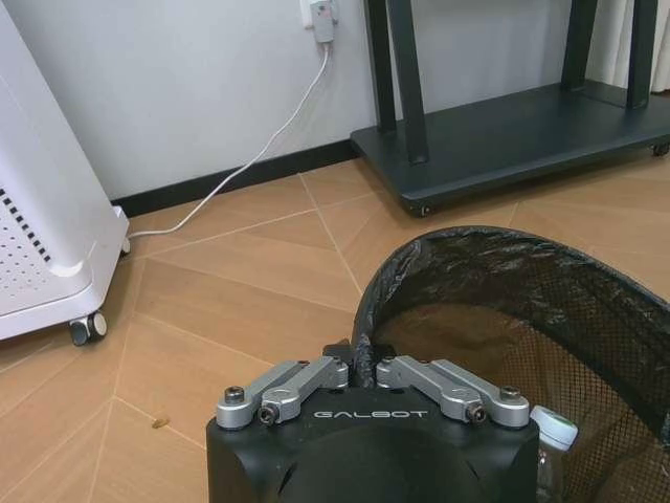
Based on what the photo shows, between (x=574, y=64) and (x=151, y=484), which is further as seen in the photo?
(x=574, y=64)

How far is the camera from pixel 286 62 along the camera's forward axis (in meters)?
1.007

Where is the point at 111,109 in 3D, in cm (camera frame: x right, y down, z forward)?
(-53.2, -34.8, 96.3)

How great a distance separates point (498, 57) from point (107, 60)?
994mm

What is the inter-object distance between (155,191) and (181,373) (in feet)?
2.068

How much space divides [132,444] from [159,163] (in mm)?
740

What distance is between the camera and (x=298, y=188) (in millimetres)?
1083

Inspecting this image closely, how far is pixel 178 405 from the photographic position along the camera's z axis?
571 mm

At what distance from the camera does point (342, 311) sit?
67.4 cm

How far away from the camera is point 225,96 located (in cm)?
101.5

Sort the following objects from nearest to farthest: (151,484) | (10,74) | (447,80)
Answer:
(151,484) → (10,74) → (447,80)

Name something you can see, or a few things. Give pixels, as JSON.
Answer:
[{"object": "socket", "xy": [319, 12]}, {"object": "small clear bottle", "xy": [553, 433]}, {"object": "trash bin", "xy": [543, 303]}]

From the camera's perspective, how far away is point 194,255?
893mm

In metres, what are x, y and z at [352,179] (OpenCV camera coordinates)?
(0.039, -0.200, 1.067)

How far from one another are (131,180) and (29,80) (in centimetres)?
40.6

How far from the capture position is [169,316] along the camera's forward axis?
0.733 metres

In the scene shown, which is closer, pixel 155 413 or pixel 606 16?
pixel 155 413

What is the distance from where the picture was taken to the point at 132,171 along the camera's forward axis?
41.29 inches
